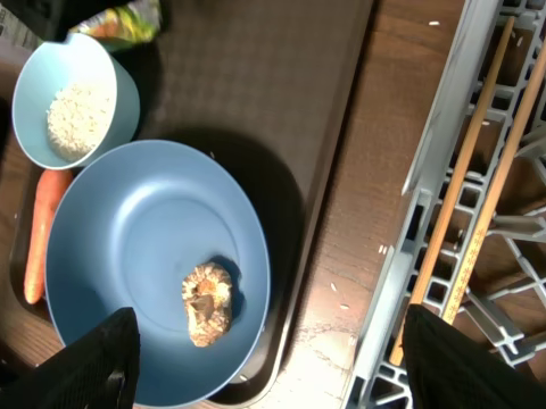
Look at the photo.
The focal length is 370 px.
What's the camera depth reading for the spot at pixel 38,125 in cm? Number only.
Answer: 34.7
Who is nearer to the camera, the spot at pixel 112,282 or the spot at pixel 544,26?
Answer: spot at pixel 544,26
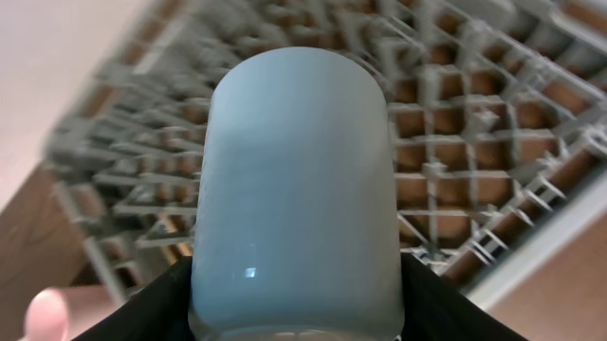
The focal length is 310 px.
What's the camera depth reading for the spot at pixel 361,278 in cm? Number only.
Answer: 7.5
Who is nearer to the camera, the spot at pixel 447,29 or the spot at pixel 187,173?
Answer: spot at pixel 447,29
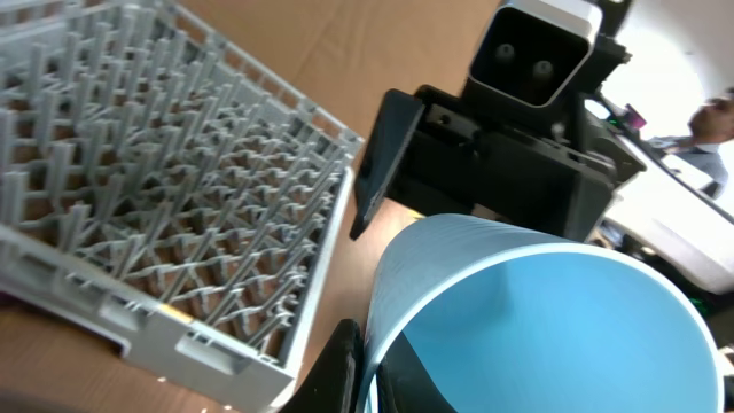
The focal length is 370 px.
What's the camera depth reading for the spot at pixel 142,40 in cm? Number only.
Answer: 61.6
Who is nearer to the camera, the spot at pixel 231,287 or the spot at pixel 293,178?
Answer: spot at pixel 231,287
